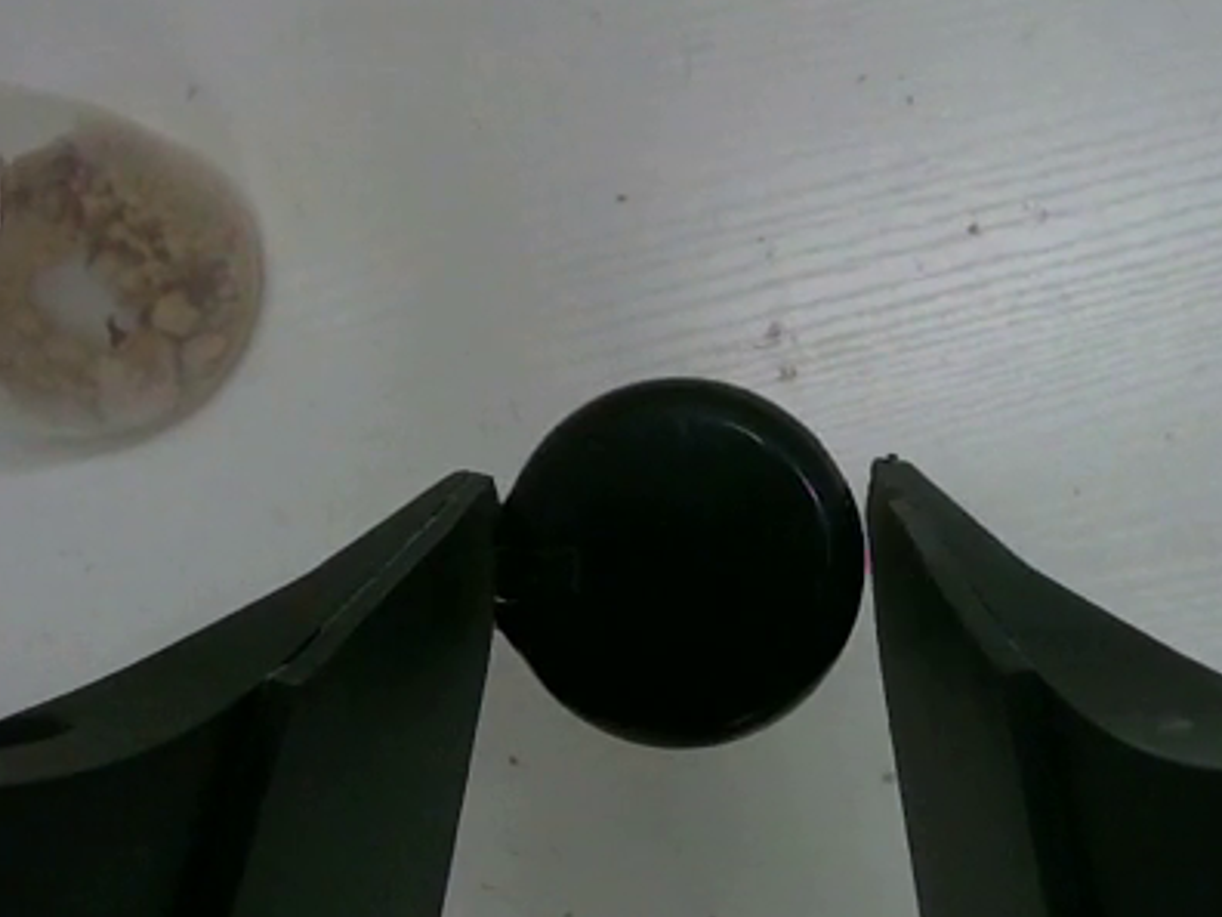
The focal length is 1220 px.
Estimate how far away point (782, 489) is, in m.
0.131
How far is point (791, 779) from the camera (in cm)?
23.2
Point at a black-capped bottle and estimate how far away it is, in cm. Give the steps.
Location: (680, 575)
Opposite edges: (530, 456), (829, 670)
Apparent size = √((829 - 530)² + (670 - 456)²) = 368 px
Real size ≈ 4.0 cm
Distance = focal length · real size / apparent size = 1220 · 4.0 / 368 = 13.3 cm
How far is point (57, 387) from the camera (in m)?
0.212
